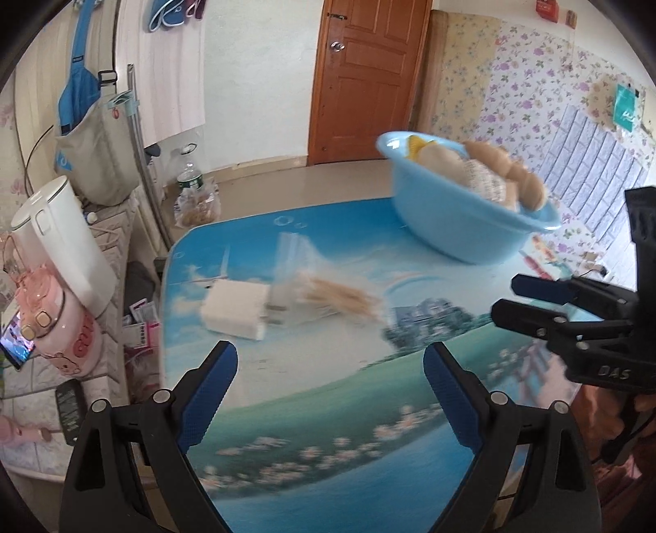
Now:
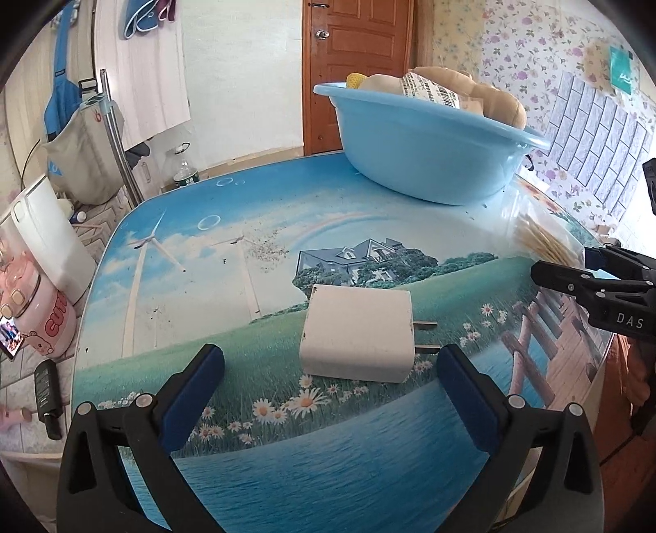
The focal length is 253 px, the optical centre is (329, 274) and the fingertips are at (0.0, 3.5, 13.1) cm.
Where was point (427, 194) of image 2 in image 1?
[461, 255]
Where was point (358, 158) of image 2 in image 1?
[409, 217]
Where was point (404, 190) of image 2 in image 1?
[444, 250]
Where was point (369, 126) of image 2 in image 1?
[433, 203]
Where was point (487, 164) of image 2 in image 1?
[514, 241]
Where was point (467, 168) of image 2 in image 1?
[498, 241]
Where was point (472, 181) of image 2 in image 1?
[498, 249]
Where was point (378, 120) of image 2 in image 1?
[444, 202]
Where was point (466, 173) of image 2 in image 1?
[496, 244]
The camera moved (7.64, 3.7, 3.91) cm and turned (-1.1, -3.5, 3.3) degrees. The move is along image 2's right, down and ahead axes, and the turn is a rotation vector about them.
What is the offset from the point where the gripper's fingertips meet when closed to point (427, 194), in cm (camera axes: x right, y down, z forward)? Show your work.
Match in image 1: (461, 255)
Lens distortion: too large to triangulate
Depth by eye ~ 20.1 cm
Right of the camera ~ 8.5 cm
Down from the camera ~ -7.0 cm
From the fingertips = (right, down, depth) - fingertips = (8.5, -7.0, 20.1) - (0.0, 3.5, 13.1) = (8.5, -10.5, 7.0) cm
Would the fingertips close on that exact spot? no
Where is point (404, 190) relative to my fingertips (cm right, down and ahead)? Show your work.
Match in image 1: (444, 250)
Lens distortion: too large to triangulate
Depth by eye ~ 20.9 cm
Right of the camera ~ 6.7 cm
Down from the camera ~ -7.5 cm
From the fingertips = (right, down, depth) - fingertips = (6.7, -7.5, 20.9) - (0.0, 3.5, 13.1) = (6.7, -11.0, 7.8) cm
Would the fingertips close on that exact spot? no
